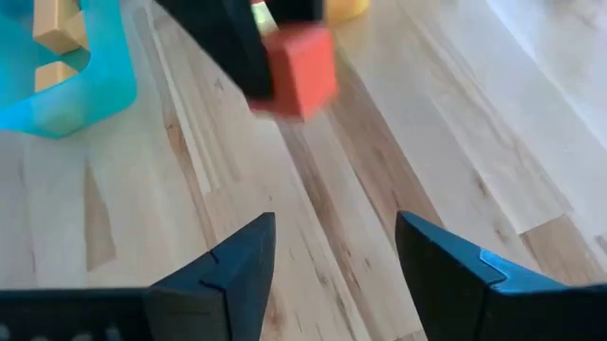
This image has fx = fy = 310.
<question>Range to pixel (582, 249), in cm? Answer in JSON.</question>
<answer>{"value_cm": 21.8}</answer>
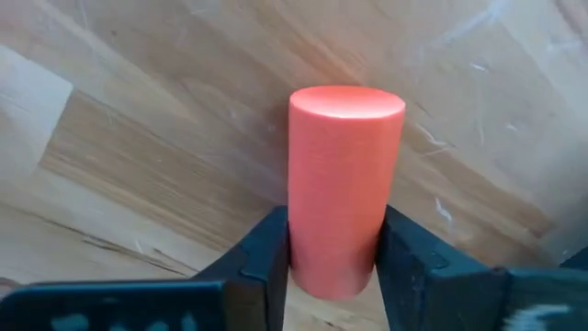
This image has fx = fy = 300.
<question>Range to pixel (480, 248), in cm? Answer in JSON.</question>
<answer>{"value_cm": 12.9}</answer>
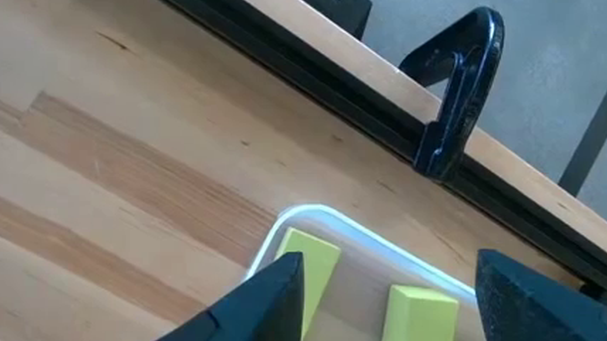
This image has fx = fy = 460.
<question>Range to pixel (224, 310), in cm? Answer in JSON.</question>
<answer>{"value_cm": 7.5}</answer>
